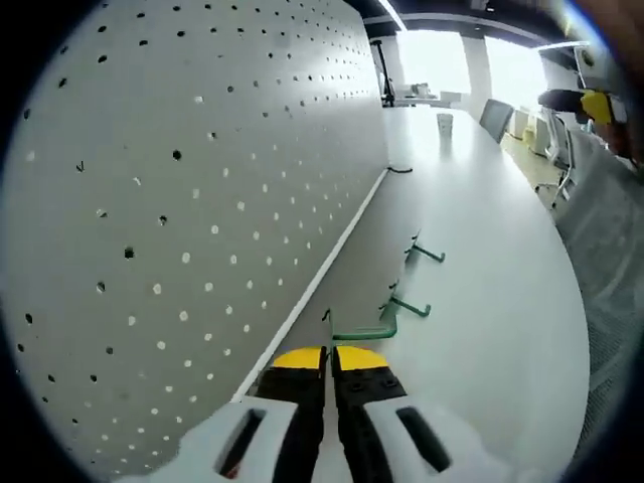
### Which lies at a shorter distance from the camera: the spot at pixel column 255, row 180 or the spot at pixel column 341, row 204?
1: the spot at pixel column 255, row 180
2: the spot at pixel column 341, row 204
1

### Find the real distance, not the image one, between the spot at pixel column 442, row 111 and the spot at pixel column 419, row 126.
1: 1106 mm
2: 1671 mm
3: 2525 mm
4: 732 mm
4

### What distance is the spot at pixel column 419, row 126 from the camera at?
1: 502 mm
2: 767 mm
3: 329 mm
2

